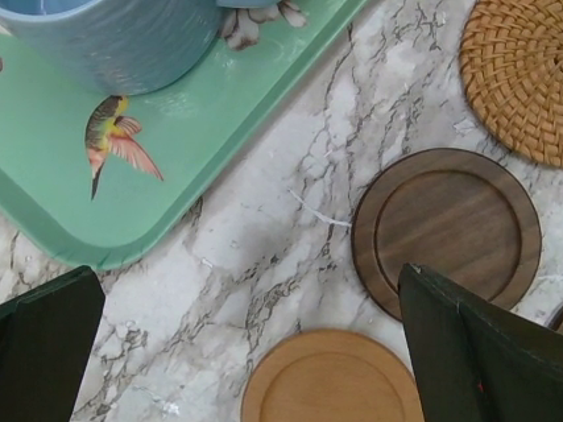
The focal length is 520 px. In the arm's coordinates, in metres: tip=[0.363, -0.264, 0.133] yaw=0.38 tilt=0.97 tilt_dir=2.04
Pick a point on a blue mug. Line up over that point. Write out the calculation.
Blue mug: at (124, 13)
Going straight down, the gripper lands at: (285, 269)
Gap right in the picture: about -0.054 m
Gap up in the picture: about 0.099 m
Picture right, in the arm's axes = (cos(yaw), sin(yaw)) = (cos(0.38), sin(0.38)) = (0.929, 0.371)
Picture up, in the arm's axes = (-sin(yaw), cos(yaw)) = (-0.371, 0.929)
Move = gap right * picture right + gap up * picture up = -0.054 * (0.929, 0.371) + 0.099 * (-0.371, 0.929) = (-0.087, 0.072) m
Target = tip + move = (0.363, -0.264) + (-0.087, 0.072) = (0.276, -0.192) m
Length of the move = sqrt((-0.087)^2 + 0.072^2) = 0.113 m
Already lined up (within 0.02 m)? 0.113 >= 0.02, so no
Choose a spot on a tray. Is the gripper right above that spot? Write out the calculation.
Tray: at (0, 112)
Going straight down, the gripper lands at: (285, 269)
Gap right in the picture: about -0.154 m
Gap up in the picture: about 0.084 m
Picture right, in the arm's axes = (cos(yaw), sin(yaw)) = (cos(0.38), sin(0.38)) = (0.929, 0.371)
Picture up, in the arm's axes = (-sin(yaw), cos(yaw)) = (-0.371, 0.929)
Move = gap right * picture right + gap up * picture up = -0.154 * (0.929, 0.371) + 0.084 * (-0.371, 0.929) = (-0.174, 0.021) m
Target = tip + move = (0.363, -0.264) + (-0.174, 0.021) = (0.189, -0.243) m
Length of the move = sqrt((-0.174)^2 + 0.021^2) = 0.175 m
Lined up (within 0.02 m)? 0.175 >= 0.02, so no
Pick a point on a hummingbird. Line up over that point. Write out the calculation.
Hummingbird: at (108, 133)
Going straight down, the gripper lands at: (285, 269)
Gap right in the picture: about -0.093 m
Gap up in the picture: about 0.070 m
Picture right, in the arm's axes = (cos(yaw), sin(yaw)) = (cos(0.38), sin(0.38)) = (0.929, 0.371)
Picture up, in the arm's axes = (-sin(yaw), cos(yaw)) = (-0.371, 0.929)
Move = gap right * picture right + gap up * picture up = -0.093 * (0.929, 0.371) + 0.070 * (-0.371, 0.929) = (-0.112, 0.031) m
Target = tip + move = (0.363, -0.264) + (-0.112, 0.031) = (0.251, -0.233) m
Length of the move = sqrt((-0.112)^2 + 0.031^2) = 0.116 m
Already lined up (within 0.02 m)? 0.116 >= 0.02, so no
